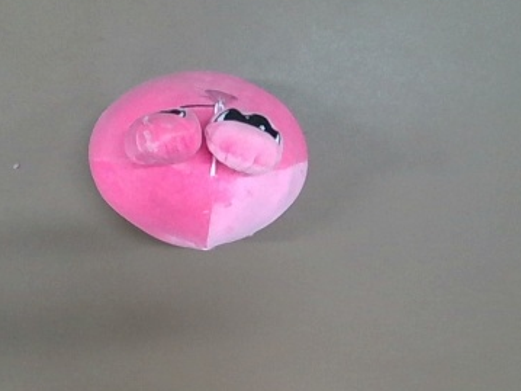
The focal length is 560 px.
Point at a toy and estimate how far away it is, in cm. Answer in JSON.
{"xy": [196, 154], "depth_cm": 40.5}
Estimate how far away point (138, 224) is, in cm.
49.4
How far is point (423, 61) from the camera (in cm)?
54.4
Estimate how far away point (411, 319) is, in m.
0.603
